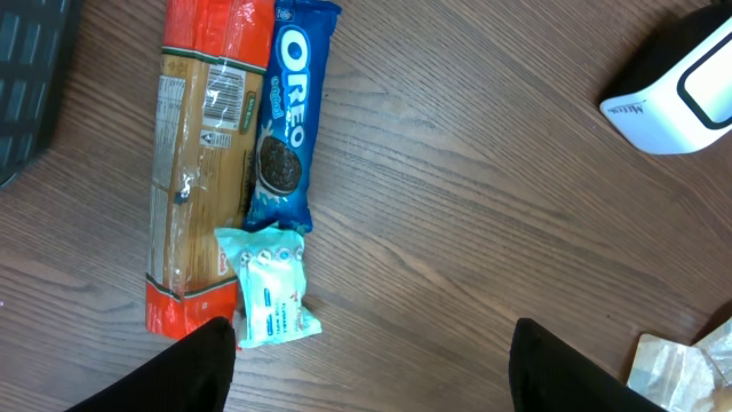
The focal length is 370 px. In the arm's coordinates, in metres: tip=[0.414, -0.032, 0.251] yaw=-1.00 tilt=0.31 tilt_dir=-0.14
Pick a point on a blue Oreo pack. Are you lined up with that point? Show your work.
Blue Oreo pack: at (286, 115)
Where the gripper would land: (309, 180)
Gap right in the picture ~ -0.018 m
Gap up in the picture ~ 0.058 m
Picture right, in the arm's axes = (cos(yaw), sin(yaw)) = (cos(-1.00), sin(-1.00)) = (0.540, -0.841)
Picture up, in the arm's axes = (-sin(yaw), cos(yaw)) = (0.841, 0.540)
Move = gap right * picture right + gap up * picture up = -0.018 * (0.540, -0.841) + 0.058 * (0.841, 0.540) = (0.039, 0.046) m
Goal = tip + move = (0.414, -0.032) + (0.039, 0.046) = (0.453, 0.014) m
Length of the move = sqrt(0.039**2 + 0.046**2) = 0.060 m
Lined up (within 0.02 m)? 0.060 >= 0.02, so no
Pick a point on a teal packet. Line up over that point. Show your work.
Teal packet: at (263, 252)
Where the gripper would land: (309, 180)
Gap right in the picture ~ -0.041 m
Gap up in the picture ~ -0.051 m
Picture right, in the arm's axes = (cos(yaw), sin(yaw)) = (cos(-1.00), sin(-1.00)) = (0.540, -0.841)
Picture up, in the arm's axes = (-sin(yaw), cos(yaw)) = (0.841, 0.540)
Move = gap right * picture right + gap up * picture up = -0.041 * (0.540, -0.841) + (-0.051) * (0.841, 0.540) = (-0.065, 0.007) m
Goal = tip + move = (0.414, -0.032) + (-0.065, 0.007) = (0.349, -0.025) m
Length of the move = sqrt((-0.065)**2 + 0.007**2) = 0.065 m
Already lined up (within 0.02 m)? 0.065 >= 0.02, so no
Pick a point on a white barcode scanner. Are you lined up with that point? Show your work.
White barcode scanner: at (667, 98)
Where the gripper would land: (309, 180)
Gap right in the picture ~ 0.304 m
Gap up in the picture ~ 0.076 m
Picture right, in the arm's axes = (cos(yaw), sin(yaw)) = (cos(-1.00), sin(-1.00)) = (0.540, -0.841)
Picture up, in the arm's axes = (-sin(yaw), cos(yaw)) = (0.841, 0.540)
Move = gap right * picture right + gap up * picture up = 0.304 * (0.540, -0.841) + 0.076 * (0.841, 0.540) = (0.228, -0.215) m
Goal = tip + move = (0.414, -0.032) + (0.228, -0.215) = (0.642, -0.247) m
Length of the move = sqrt(0.228**2 + (-0.215)**2) = 0.313 m
Lined up (within 0.02 m)? 0.313 >= 0.02, so no
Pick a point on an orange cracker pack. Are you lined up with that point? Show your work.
Orange cracker pack: at (217, 44)
Where the gripper would land: (309, 180)
Gap right in the picture ~ -0.064 m
Gap up in the picture ~ 0.106 m
Picture right, in the arm's axes = (cos(yaw), sin(yaw)) = (cos(-1.00), sin(-1.00)) = (0.540, -0.841)
Picture up, in the arm's axes = (-sin(yaw), cos(yaw)) = (0.841, 0.540)
Move = gap right * picture right + gap up * picture up = -0.064 * (0.540, -0.841) + 0.106 * (0.841, 0.540) = (0.055, 0.111) m
Goal = tip + move = (0.414, -0.032) + (0.055, 0.111) = (0.469, 0.079) m
Length of the move = sqrt(0.055**2 + 0.111**2) = 0.124 m
Lined up (within 0.02 m)? 0.124 >= 0.02, so no
